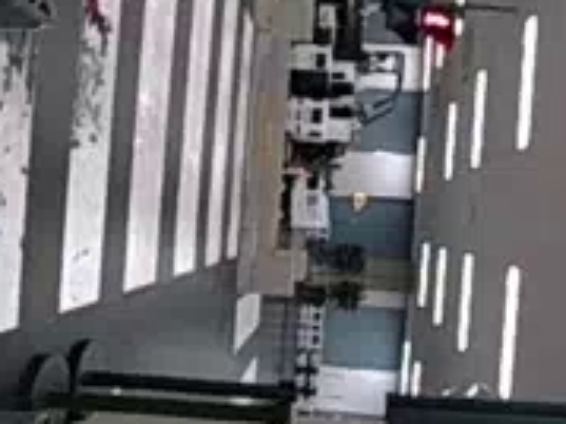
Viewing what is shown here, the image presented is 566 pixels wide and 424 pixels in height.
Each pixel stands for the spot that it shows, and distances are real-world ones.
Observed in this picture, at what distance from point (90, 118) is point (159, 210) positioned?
1.116 meters

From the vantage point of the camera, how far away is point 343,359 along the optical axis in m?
12.830

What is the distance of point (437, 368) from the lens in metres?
10.607

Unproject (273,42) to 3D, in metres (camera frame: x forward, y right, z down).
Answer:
(6.883, -0.091, -1.696)

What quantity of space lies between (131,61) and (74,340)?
1.276 metres

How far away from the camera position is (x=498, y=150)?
755.0 centimetres

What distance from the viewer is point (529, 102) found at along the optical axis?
20.934 feet

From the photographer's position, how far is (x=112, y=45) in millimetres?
2897

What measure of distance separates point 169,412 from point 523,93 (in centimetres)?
543.8

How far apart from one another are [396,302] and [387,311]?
25.1 centimetres

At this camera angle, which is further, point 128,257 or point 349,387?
point 349,387

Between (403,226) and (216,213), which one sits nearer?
(216,213)

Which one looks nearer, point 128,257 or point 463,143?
point 128,257

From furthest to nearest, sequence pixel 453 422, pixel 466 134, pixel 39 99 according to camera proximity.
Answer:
pixel 466 134 > pixel 39 99 > pixel 453 422

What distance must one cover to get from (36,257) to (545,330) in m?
4.308

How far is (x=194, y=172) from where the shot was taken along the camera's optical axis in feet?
14.717

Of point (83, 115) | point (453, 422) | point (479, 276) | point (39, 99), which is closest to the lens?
point (453, 422)

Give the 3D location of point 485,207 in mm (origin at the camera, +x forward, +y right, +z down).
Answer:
(8112, 2418, -56)

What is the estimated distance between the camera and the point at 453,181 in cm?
1053.8

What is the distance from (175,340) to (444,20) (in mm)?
4679

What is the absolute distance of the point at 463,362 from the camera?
28.759 ft

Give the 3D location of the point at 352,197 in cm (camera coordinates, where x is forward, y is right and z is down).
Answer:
(1279.9, 130.6, -26.4)

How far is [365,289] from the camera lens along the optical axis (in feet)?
41.833
